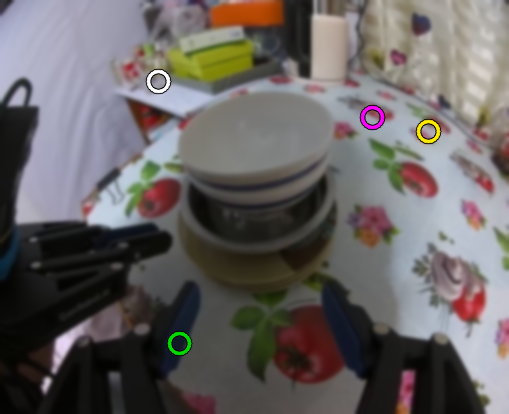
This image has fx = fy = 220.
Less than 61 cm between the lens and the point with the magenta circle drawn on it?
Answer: yes
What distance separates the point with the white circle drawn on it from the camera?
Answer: about 56.0 cm
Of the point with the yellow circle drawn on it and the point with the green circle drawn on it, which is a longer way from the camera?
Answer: the point with the yellow circle drawn on it
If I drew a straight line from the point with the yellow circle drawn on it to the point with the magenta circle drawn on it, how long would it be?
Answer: about 12.6 cm
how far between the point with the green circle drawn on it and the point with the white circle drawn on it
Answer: about 71.1 cm
